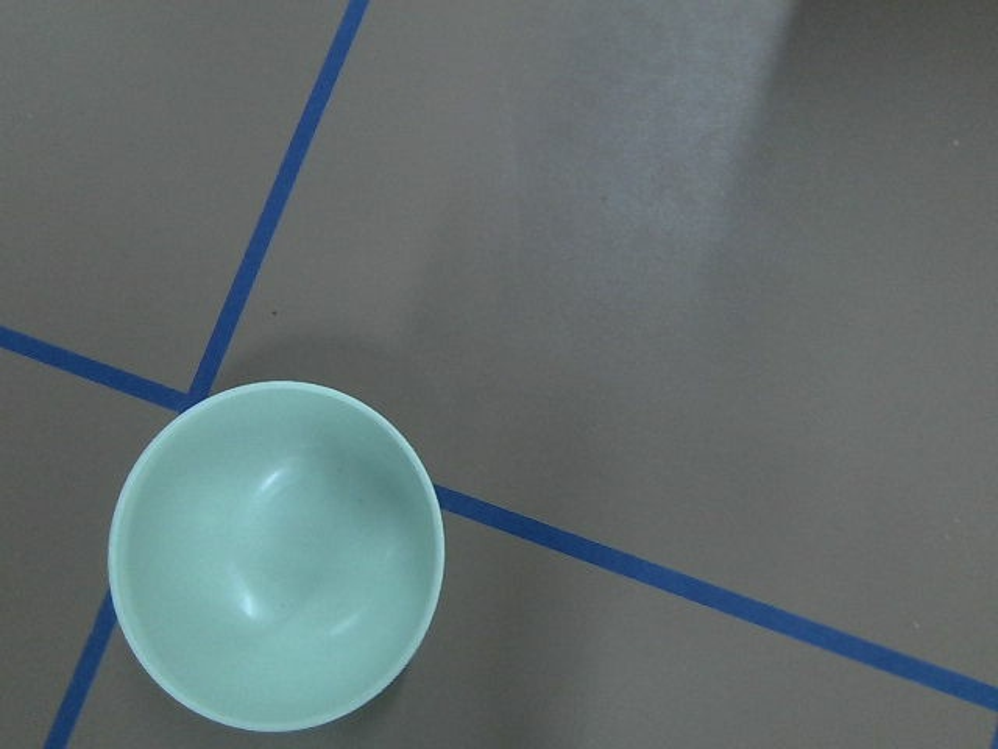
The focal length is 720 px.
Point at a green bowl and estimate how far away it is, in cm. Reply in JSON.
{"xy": [275, 550], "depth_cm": 33.0}
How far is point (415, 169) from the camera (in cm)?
36.1
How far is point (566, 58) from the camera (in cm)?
36.6
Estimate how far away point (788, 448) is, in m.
0.339
